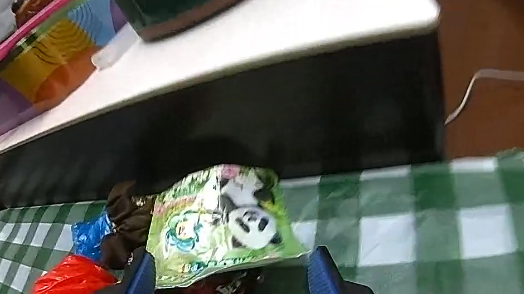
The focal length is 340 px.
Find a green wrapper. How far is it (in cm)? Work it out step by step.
Pixel: (224, 226)
Opposite edges: (147, 240), (283, 204)
Span in the image = √((283 - 147)² + (240 - 204)²) = 141 px
Real span ≈ 9.3 cm
Depth = focal length × real span / span in the image = 340 × 9.3 / 141 = 22.4 cm
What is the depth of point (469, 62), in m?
0.64
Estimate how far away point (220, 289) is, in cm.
18.0
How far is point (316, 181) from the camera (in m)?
0.22
